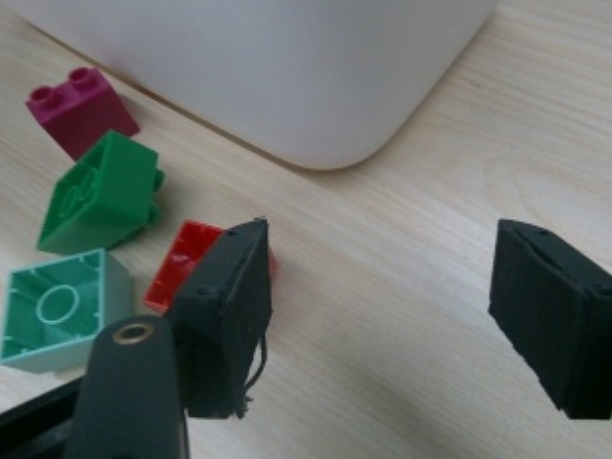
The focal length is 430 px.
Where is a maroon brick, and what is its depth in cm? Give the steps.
Pixel: (80, 107)
Endpoints: (46, 131), (117, 96)
Span in the image = √((117 - 46)² + (131 - 96)²) = 79 px
Real span ≈ 3.1 cm
Distance from the camera = focal length × real span / span in the image = 430 × 3.1 / 79 = 16.9 cm
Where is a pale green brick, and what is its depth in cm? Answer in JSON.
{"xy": [58, 307], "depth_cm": 14.2}
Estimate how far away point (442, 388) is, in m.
0.141
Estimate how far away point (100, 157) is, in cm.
16.4
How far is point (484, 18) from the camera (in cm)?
21.0
